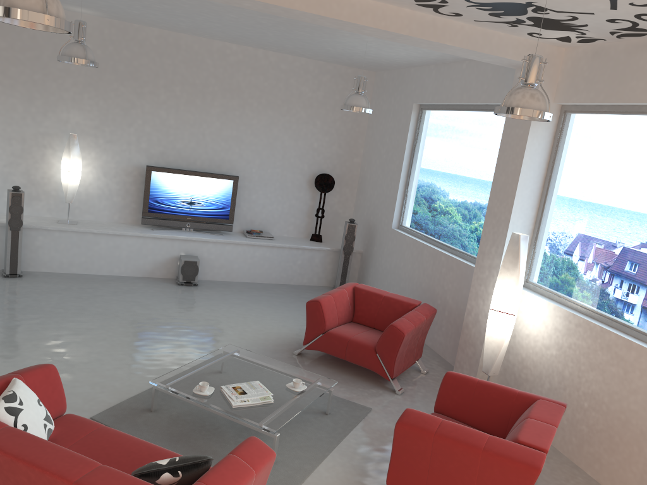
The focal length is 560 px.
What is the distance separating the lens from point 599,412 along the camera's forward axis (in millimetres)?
4546

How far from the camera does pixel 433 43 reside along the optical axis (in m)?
4.89

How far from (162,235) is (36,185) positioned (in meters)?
1.89

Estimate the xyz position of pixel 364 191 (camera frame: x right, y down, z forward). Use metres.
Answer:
(0.67, -0.85, 9.23)

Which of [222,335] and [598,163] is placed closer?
[598,163]

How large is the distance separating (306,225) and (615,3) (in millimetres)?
6270

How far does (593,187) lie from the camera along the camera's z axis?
16.2 feet

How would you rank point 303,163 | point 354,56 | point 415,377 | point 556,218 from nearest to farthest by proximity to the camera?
point 556,218, point 415,377, point 354,56, point 303,163

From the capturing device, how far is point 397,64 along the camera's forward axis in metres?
7.92

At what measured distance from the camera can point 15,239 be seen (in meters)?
7.15

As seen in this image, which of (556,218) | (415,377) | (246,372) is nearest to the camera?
(246,372)

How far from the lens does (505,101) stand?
3.78m

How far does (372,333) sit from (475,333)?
1.08 metres

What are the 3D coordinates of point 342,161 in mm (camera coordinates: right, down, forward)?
(321, -1352, 9327)

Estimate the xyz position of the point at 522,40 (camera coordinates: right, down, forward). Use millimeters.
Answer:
(1789, -1817, 5044)

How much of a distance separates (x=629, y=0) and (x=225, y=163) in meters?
6.23

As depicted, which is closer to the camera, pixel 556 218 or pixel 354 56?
pixel 556 218

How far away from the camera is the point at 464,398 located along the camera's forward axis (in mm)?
4379

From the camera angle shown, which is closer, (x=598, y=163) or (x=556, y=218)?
(x=598, y=163)

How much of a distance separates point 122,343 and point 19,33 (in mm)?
4606

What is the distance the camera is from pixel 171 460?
9.12 feet

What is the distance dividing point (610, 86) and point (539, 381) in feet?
8.79

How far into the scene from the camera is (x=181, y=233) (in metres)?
8.26
